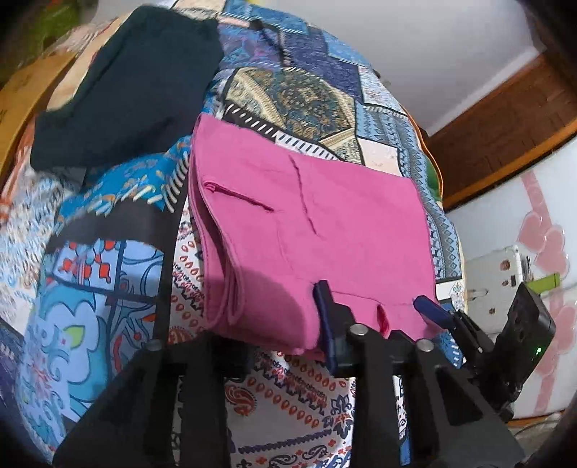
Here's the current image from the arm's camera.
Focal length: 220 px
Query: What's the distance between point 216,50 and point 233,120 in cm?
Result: 15.2
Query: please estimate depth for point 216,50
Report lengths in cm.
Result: 23.3
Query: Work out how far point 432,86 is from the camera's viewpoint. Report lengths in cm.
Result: 129.9
